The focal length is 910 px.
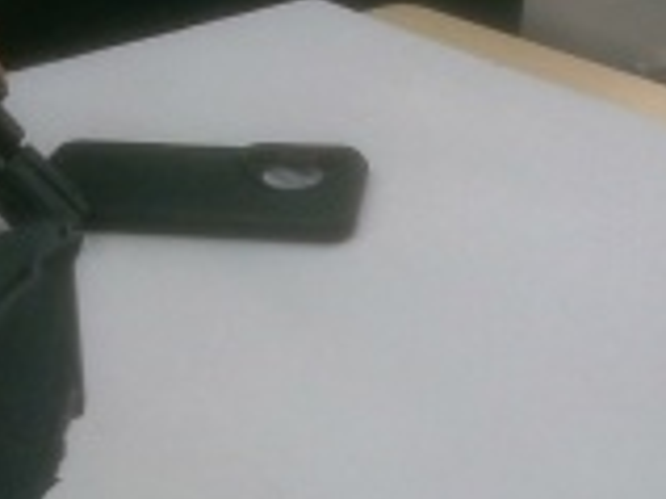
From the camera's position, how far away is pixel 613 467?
292mm

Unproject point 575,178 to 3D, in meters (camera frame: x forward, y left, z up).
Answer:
(0.466, -0.124, 0.037)

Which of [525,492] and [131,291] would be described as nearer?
[525,492]

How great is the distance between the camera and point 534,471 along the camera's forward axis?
0.29 m

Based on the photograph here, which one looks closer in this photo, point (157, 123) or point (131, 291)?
point (131, 291)

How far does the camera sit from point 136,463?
29.8cm

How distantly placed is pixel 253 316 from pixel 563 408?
0.12 metres

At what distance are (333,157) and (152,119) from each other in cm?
12.9

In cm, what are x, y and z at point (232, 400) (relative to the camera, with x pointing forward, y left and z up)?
(32.3, 3.5, -5.3)

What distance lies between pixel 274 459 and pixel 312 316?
8.1 centimetres

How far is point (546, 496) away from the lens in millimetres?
282

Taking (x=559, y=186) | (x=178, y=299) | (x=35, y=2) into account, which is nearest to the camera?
(x=178, y=299)

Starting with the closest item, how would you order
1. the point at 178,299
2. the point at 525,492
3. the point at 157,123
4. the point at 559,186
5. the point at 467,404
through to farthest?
the point at 525,492 → the point at 467,404 → the point at 178,299 → the point at 559,186 → the point at 157,123

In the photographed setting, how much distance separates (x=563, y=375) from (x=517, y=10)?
1.35 metres

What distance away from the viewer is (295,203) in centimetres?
42.7

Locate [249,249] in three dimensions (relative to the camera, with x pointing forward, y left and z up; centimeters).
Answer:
(41.2, 3.8, 0.0)

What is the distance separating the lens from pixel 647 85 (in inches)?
24.18

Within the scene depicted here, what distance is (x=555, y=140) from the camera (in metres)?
0.50

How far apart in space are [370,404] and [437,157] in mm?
203

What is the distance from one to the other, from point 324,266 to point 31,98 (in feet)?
0.87

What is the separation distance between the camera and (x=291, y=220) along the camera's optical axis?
0.42m

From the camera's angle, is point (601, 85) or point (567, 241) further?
point (601, 85)

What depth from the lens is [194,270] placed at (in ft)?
1.30
